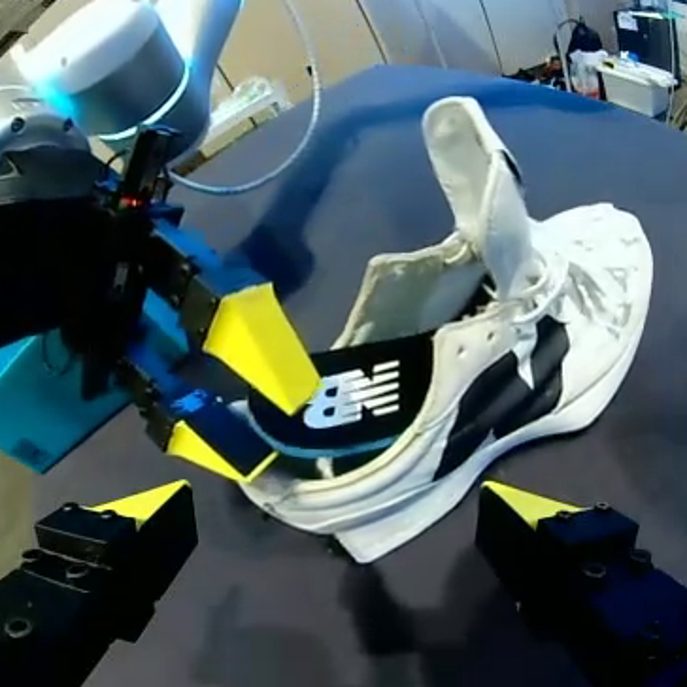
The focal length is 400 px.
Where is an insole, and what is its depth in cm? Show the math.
Position in the image: (368, 399)
Opposite edges: (336, 350), (355, 453)
Size in the image = √((355 − 336)² + (453 − 350)²) = 105 px
True size ≈ 4.5 cm
Depth = focal length × true size / size in the image = 400 × 4.5 / 105 = 17.1 cm
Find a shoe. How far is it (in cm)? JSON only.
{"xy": [489, 338], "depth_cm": 17.1}
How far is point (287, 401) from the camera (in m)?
0.128
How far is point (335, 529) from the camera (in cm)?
18.4
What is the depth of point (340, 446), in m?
0.163
